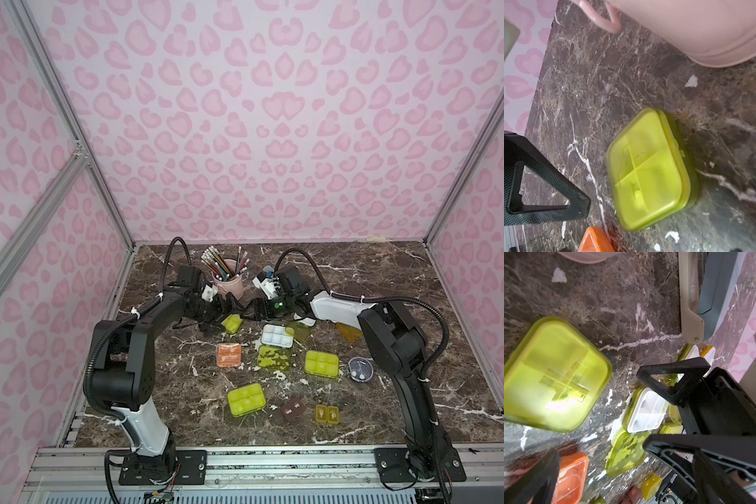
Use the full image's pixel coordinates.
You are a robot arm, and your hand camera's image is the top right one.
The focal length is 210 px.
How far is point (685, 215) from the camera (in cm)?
14.2
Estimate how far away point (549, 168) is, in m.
0.156
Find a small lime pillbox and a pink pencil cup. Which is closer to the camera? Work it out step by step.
Small lime pillbox: pixel (648, 170), depth ≈ 14.3 cm
Pink pencil cup: pixel (707, 1), depth ≈ 8.4 cm
Comparison: 8.4 < 14.3
Closer: pink pencil cup
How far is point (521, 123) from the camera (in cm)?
53.3
